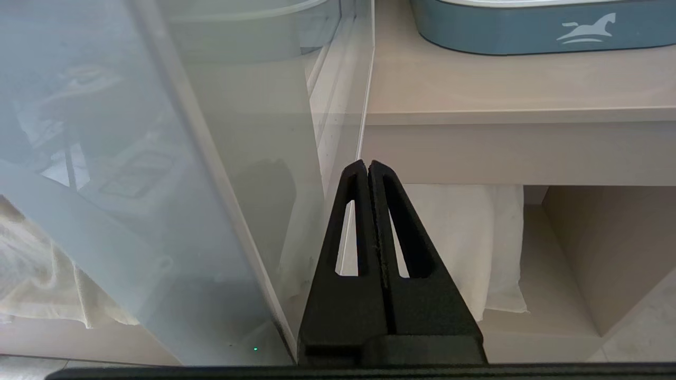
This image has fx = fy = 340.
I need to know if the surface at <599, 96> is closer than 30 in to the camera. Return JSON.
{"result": true}
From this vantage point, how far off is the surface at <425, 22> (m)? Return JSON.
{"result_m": 0.439}
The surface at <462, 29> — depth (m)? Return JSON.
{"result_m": 0.403}
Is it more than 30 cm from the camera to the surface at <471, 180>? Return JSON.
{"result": true}
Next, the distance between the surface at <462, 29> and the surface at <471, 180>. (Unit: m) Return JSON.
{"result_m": 0.179}
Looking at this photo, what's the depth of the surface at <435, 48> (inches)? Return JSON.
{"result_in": 17.0}
